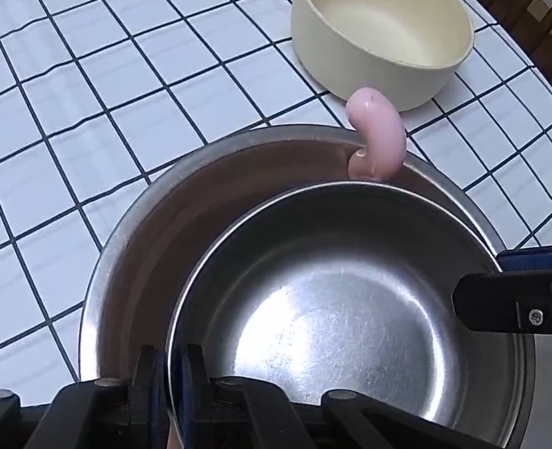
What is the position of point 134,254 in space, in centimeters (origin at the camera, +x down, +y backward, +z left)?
(1.1, -18.1, 5.3)

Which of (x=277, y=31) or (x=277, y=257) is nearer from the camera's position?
(x=277, y=257)

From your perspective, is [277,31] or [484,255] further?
[277,31]

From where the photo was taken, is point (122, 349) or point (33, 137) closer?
point (122, 349)

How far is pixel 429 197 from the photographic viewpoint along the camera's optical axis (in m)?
0.212

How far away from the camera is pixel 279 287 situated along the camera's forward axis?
181 millimetres

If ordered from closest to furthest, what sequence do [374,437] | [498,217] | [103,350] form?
[374,437] → [103,350] → [498,217]

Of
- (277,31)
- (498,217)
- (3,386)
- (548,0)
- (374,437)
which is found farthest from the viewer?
(548,0)

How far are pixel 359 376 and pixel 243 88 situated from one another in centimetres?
17.9

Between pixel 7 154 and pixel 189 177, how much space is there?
0.119 metres

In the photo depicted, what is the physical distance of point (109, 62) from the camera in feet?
0.907

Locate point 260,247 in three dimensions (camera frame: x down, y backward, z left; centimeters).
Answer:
(0.8, -17.1, 0.5)

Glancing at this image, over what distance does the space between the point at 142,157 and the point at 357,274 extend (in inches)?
5.23

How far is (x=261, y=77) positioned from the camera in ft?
0.957

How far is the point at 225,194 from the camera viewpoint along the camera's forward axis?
20.3 cm

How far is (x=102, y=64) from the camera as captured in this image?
10.82 inches

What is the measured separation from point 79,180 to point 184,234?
0.085m

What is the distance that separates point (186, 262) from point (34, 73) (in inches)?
6.54

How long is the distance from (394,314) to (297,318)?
38mm

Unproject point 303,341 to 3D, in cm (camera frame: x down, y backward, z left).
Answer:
(4.2, -18.0, -1.1)

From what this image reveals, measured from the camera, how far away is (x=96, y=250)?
229mm

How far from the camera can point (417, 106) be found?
0.290 m

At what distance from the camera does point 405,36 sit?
32.8 centimetres
